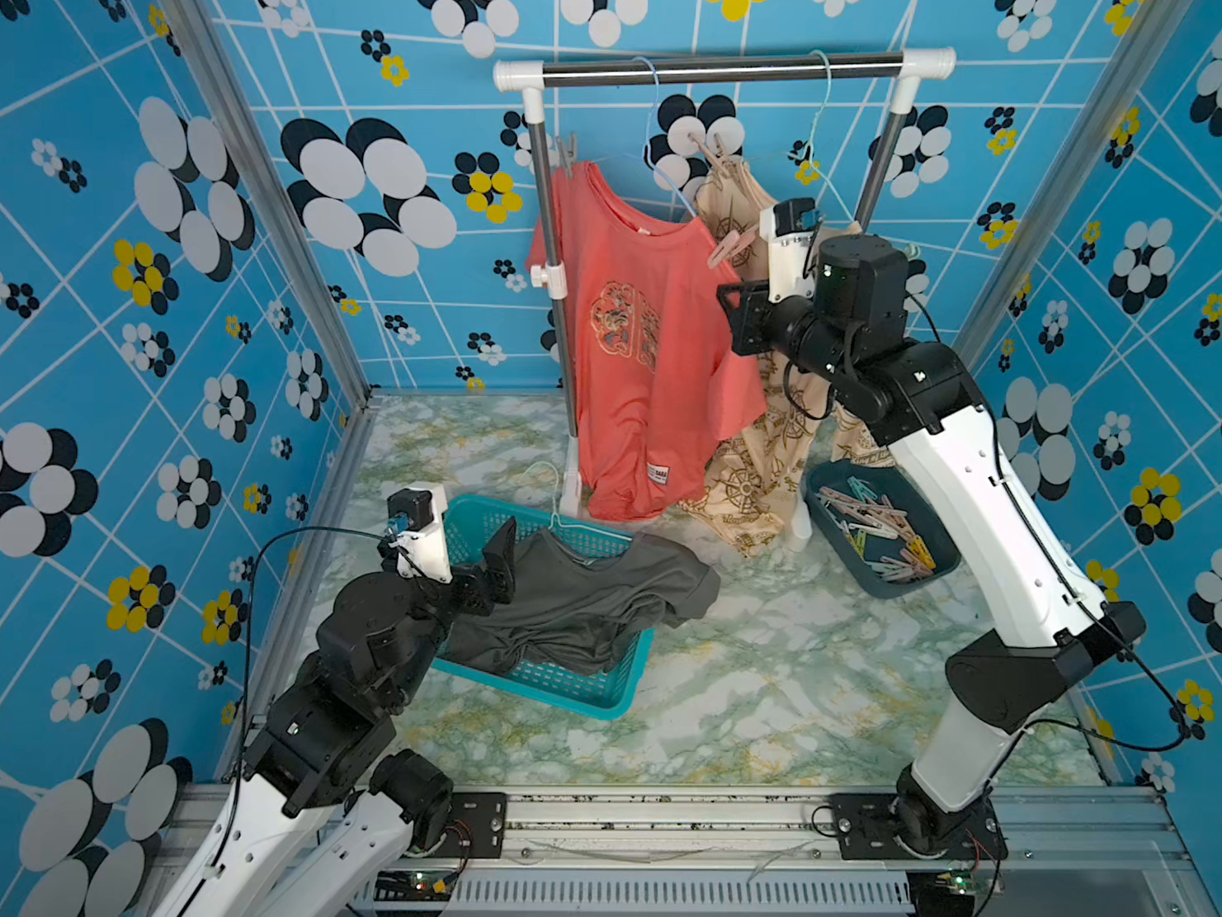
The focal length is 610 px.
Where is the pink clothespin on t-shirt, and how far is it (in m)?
(723, 159), 0.821 m
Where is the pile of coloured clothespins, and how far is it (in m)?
(875, 528), 1.015 m
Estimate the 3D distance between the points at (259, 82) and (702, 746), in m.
1.080
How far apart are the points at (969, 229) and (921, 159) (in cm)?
16.5
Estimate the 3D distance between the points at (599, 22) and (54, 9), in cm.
57.6
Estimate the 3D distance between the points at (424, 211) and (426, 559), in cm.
64.8
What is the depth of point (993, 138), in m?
0.882
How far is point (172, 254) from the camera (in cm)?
75.7
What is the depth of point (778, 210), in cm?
57.4
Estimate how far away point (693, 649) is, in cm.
89.7
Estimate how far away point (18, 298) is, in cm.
56.0
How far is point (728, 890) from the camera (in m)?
0.716
